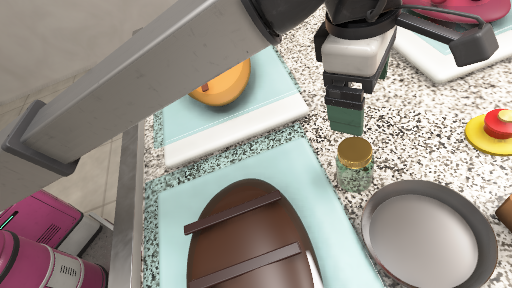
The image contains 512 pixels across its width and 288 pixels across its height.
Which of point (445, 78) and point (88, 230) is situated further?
point (88, 230)

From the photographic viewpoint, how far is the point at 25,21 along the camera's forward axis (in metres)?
2.662

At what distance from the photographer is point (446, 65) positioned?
0.609 metres

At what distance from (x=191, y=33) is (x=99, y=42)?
333.4 cm

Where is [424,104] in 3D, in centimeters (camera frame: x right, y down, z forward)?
(36.9, -8.7, 59.9)

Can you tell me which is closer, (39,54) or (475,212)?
(475,212)

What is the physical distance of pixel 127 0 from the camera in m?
2.752

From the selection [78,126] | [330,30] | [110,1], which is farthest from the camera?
[110,1]

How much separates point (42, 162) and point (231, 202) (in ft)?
0.914

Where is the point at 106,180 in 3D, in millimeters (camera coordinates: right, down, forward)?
(-1072, 262, 1960)

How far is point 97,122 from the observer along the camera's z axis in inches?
13.01

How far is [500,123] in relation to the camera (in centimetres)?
47.5

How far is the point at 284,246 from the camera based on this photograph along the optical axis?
1.291 ft

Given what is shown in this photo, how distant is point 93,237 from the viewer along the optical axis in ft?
4.447

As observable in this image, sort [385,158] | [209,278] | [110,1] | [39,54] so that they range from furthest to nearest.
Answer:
[39,54] > [110,1] > [385,158] > [209,278]

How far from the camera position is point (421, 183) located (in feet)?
1.533

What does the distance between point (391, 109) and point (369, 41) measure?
0.415m

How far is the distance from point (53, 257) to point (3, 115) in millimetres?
3010

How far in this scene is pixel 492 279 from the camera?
0.389 m

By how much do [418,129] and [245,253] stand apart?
432 mm

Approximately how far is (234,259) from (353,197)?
253 millimetres

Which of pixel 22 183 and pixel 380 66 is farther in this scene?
pixel 22 183

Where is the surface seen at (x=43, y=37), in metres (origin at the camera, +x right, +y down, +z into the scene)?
(-2.177, -1.091, 2.800)
